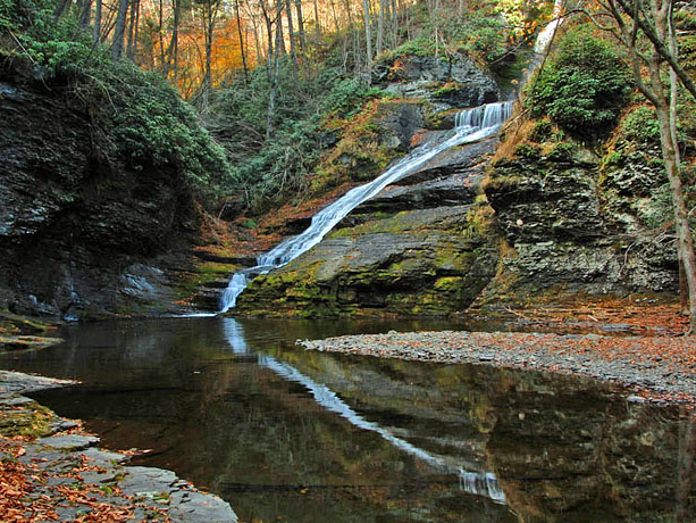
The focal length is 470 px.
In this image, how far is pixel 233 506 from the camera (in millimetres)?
2795

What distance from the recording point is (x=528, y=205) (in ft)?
48.2

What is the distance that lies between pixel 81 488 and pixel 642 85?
8.87 metres

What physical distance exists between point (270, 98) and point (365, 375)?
24199 mm

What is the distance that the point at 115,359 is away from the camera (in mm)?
8138

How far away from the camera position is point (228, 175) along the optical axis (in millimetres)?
21418

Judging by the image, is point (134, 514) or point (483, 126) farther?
point (483, 126)

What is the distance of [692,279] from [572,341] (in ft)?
8.39

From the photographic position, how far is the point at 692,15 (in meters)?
14.6

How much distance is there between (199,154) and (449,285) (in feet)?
37.6

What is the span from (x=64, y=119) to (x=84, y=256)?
469 cm

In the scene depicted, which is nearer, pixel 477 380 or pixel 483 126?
pixel 477 380

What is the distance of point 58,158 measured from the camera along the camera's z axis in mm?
14631

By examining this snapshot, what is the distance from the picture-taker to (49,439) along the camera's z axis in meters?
3.60

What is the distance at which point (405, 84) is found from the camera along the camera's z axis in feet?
87.8

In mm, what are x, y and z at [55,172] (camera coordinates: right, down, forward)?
(-9279, -2826, 14637)

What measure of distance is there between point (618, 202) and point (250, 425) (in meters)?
12.5

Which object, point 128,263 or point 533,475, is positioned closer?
point 533,475

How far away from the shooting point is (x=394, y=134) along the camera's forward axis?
23796 mm

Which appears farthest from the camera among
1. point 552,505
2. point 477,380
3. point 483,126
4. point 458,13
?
point 458,13

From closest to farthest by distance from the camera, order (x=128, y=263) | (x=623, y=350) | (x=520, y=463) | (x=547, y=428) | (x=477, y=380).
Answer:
(x=520, y=463) < (x=547, y=428) < (x=477, y=380) < (x=623, y=350) < (x=128, y=263)

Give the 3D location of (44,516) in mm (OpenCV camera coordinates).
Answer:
(-1407, 1183, 2145)

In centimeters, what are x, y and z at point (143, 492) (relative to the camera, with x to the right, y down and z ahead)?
(-121, 137, 275)
